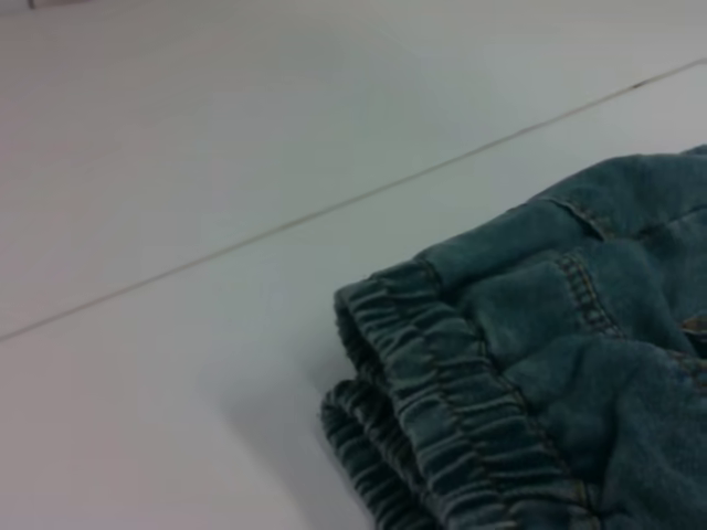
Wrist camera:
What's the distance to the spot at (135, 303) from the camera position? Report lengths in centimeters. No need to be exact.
33
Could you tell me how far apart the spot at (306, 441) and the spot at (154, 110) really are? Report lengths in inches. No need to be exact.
14
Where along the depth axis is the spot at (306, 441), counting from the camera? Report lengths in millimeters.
259
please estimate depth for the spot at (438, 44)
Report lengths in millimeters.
579
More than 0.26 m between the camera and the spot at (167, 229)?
Yep
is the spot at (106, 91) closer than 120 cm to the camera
Yep
